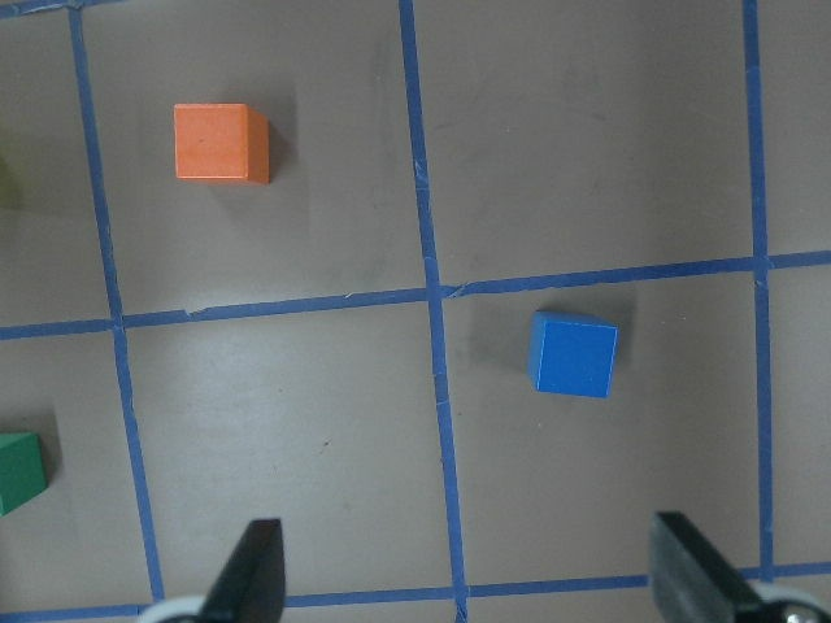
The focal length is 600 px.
### In the camera image, the green cube @ [21, 464] is present on which side of the blue block @ [573, 347]: right or left?
left

### If this photo were printed on thin paper and held up to a light, would the blue block @ [573, 347] look to the right or left of the green cube @ [21, 464] when seen from the back?
left

